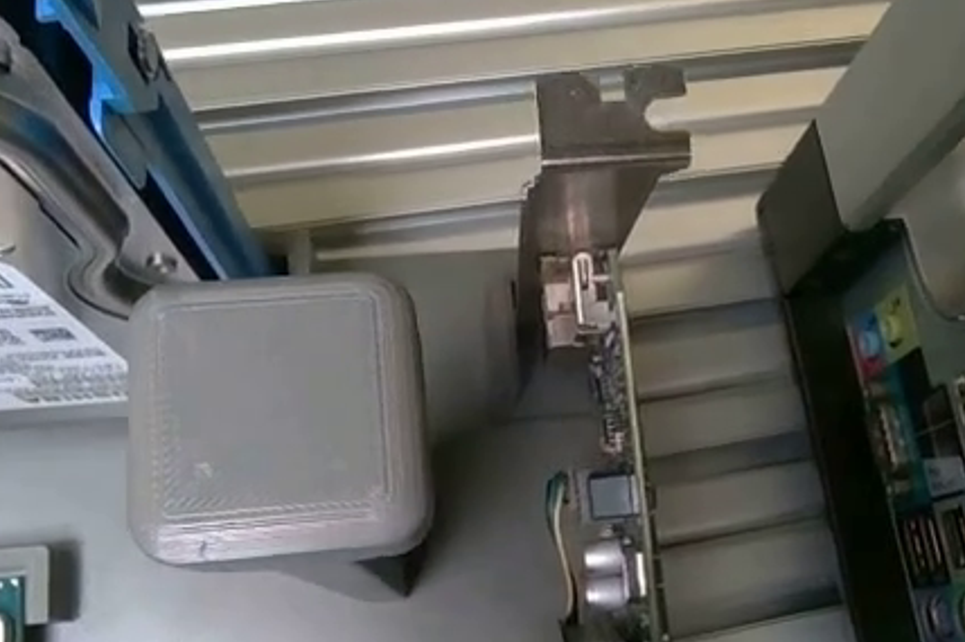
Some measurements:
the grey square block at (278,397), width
2.7 centimeters
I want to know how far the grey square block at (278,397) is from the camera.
8.4 centimeters
